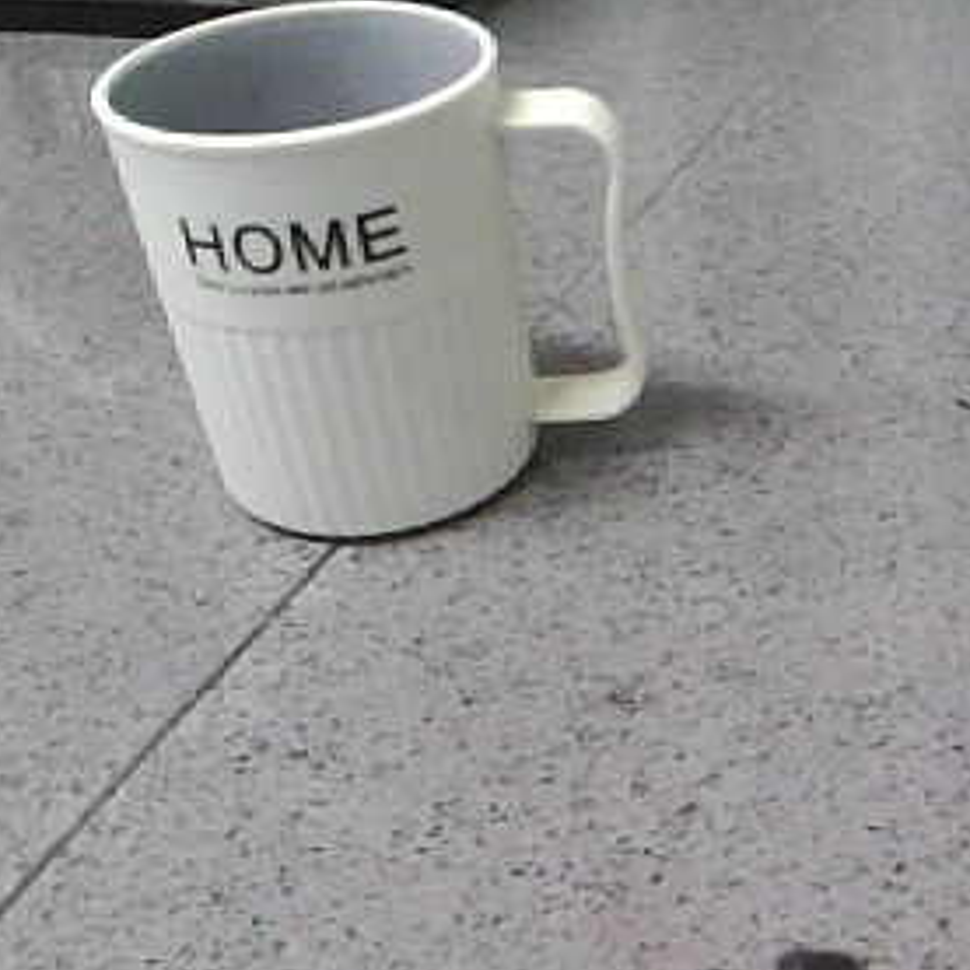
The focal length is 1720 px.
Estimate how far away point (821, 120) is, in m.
0.573
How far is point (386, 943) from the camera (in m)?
0.297
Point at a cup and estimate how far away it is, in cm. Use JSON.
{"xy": [309, 152], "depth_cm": 33.0}
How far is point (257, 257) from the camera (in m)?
0.344
